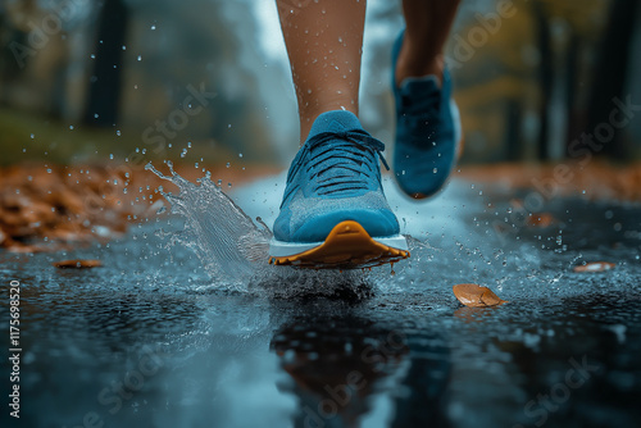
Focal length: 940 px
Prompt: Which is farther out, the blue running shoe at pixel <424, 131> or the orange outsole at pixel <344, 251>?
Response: blue running shoe

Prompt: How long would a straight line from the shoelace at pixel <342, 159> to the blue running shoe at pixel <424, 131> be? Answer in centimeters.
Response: 33.8

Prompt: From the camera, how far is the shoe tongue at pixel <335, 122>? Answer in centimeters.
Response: 81.4

